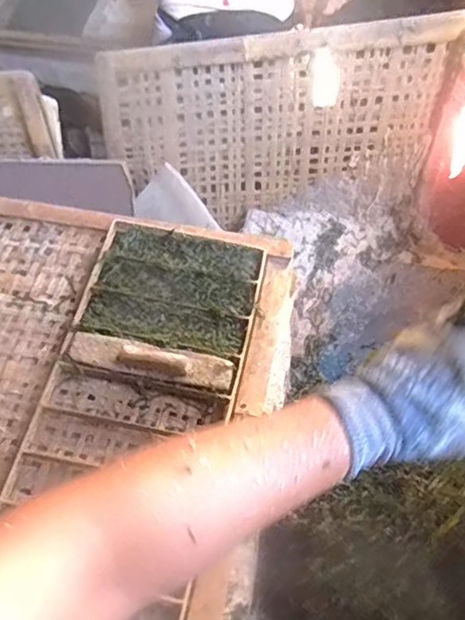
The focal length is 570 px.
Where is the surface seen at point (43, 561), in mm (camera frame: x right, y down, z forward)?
(-94, 125, 277)

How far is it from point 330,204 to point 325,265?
13.9cm

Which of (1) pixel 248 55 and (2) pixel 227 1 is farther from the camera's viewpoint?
(2) pixel 227 1

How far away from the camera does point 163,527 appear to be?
0.309 m

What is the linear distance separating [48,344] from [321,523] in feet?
1.437

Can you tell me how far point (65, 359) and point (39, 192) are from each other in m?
0.522

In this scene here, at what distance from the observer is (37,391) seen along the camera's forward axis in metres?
0.739

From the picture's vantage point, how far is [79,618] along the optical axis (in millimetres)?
283

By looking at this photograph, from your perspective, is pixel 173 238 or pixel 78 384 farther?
pixel 173 238

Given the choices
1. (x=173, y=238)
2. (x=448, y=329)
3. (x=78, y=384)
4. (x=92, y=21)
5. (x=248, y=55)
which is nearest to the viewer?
(x=448, y=329)

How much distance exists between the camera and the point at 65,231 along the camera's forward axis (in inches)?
35.28

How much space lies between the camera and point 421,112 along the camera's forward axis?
1.085 meters

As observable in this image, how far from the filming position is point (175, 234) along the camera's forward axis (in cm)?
86.1

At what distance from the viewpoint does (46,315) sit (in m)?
0.801

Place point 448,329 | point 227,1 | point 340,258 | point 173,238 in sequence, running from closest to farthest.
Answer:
1. point 448,329
2. point 173,238
3. point 340,258
4. point 227,1

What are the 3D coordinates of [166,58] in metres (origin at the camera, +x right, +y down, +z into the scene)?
(-0.121, -0.461, 1.071)

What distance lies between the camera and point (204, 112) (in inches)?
44.13

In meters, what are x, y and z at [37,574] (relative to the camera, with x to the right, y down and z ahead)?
(-0.096, 0.130, 0.274)

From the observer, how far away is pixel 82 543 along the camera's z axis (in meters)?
0.288

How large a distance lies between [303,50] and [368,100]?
5.93 inches

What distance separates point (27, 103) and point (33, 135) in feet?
0.194

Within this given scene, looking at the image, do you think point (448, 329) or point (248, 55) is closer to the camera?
point (448, 329)
